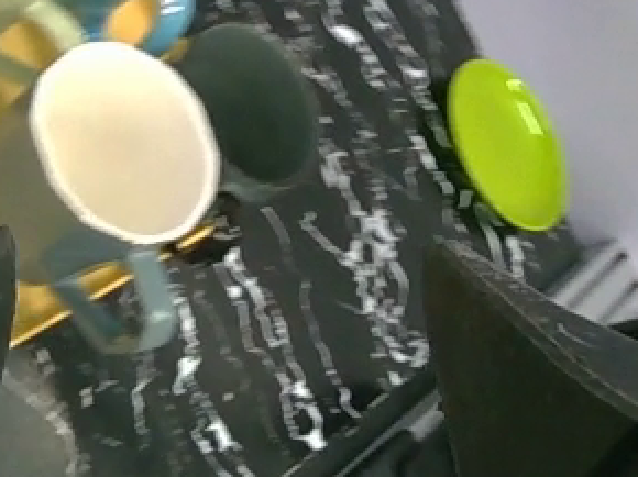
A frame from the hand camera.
depth reading for the spot at (284, 407) (centimetres) = 50
depth reading for the spot at (449, 295) (centimetres) = 14
depth reading for the spot at (399, 324) (centimetres) = 59
